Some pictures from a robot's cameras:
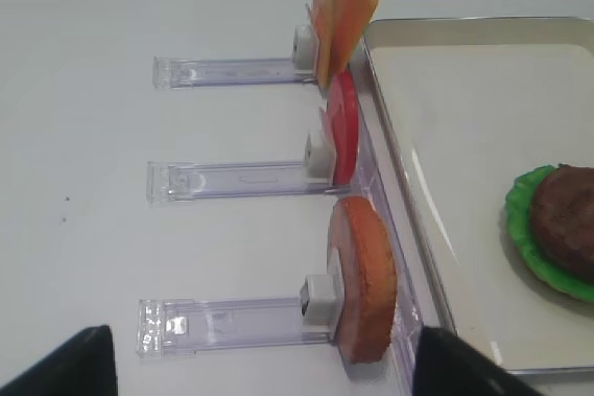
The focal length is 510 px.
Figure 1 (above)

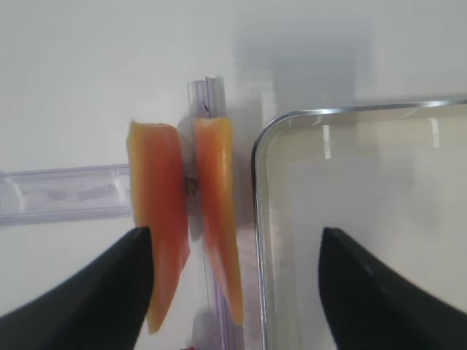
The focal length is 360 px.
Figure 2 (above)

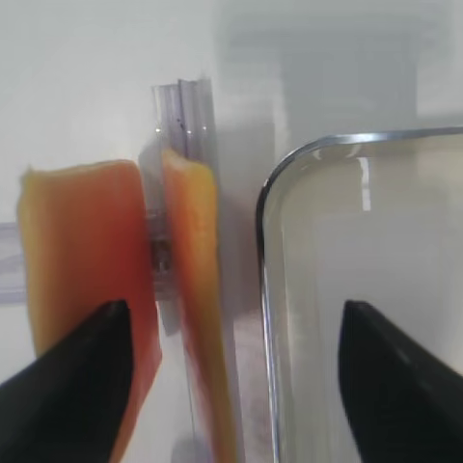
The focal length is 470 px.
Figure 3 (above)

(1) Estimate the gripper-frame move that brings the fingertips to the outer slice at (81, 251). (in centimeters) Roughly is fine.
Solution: left by 4 cm; up by 2 cm; forward by 0 cm
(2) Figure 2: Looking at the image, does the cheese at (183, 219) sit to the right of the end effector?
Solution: no
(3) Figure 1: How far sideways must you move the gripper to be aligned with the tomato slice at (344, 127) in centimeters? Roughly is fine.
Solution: right by 6 cm
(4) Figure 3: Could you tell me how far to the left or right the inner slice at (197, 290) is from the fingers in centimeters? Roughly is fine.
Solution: left by 1 cm
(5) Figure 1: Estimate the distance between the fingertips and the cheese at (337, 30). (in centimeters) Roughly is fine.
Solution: 38 cm
